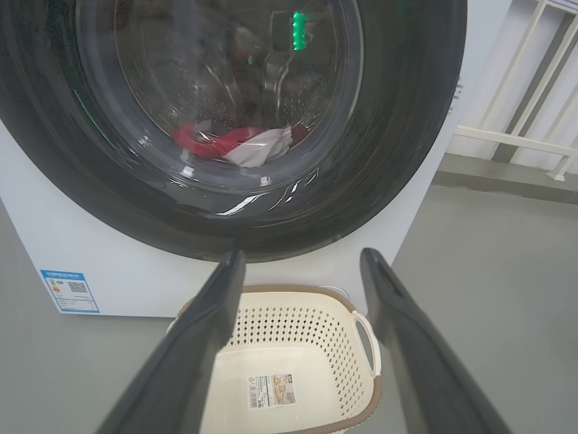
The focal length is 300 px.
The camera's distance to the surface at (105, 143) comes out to 0.337 m.
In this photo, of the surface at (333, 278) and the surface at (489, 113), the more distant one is the surface at (489, 113).
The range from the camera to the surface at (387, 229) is 0.459 m.
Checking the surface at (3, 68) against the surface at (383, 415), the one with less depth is the surface at (3, 68).
